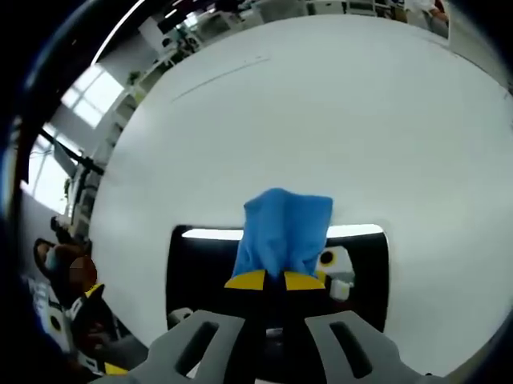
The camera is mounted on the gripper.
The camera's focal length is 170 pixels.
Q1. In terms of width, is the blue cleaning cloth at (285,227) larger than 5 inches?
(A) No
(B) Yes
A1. (A)

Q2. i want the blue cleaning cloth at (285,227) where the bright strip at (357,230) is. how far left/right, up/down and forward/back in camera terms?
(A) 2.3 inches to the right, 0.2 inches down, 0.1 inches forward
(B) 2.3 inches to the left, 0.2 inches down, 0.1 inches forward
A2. (A)

